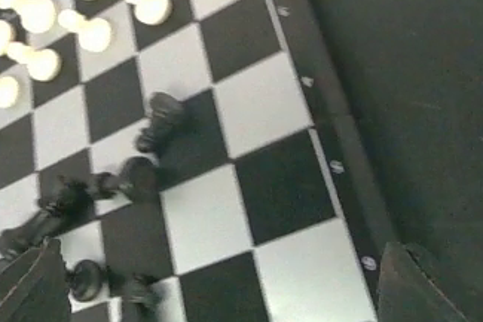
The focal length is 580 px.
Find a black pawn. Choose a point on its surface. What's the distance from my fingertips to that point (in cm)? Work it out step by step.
Where the fingertips would meet: pixel (223, 279), depth ≈ 9.6 cm
Black pawn: pixel (168, 113), depth ≈ 22.0 cm
Forward = object depth − fingertip depth = 22.0 − 9.6 = 12.4 cm
Right of the fingertips ≈ -1.7 cm
Down from the fingertips ≈ -2.0 cm
Total distance = √(forward² + right² + down²) = √(12.4² + (-1.7)² + (-2.0)²) = 12.7 cm
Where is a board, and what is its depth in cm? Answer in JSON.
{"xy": [260, 242], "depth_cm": 19.4}
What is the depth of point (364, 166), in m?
0.186
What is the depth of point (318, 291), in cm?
17.9
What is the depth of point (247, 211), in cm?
20.1
